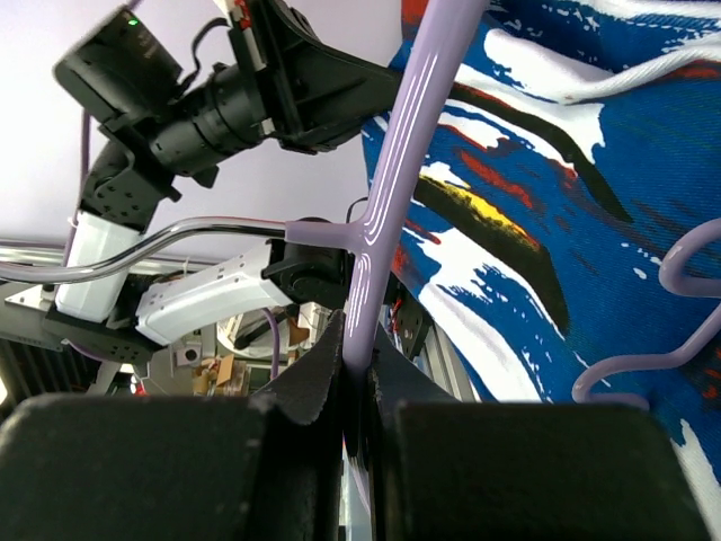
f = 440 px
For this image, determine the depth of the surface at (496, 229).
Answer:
The depth is 0.243 metres.
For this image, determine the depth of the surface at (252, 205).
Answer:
The depth is 0.779 metres.
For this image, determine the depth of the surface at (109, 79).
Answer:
The depth is 0.294 metres.
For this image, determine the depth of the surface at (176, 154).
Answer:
The depth is 0.339 metres.
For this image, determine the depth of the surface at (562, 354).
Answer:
The depth is 0.178 metres.
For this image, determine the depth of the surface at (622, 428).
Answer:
The depth is 0.032 metres.
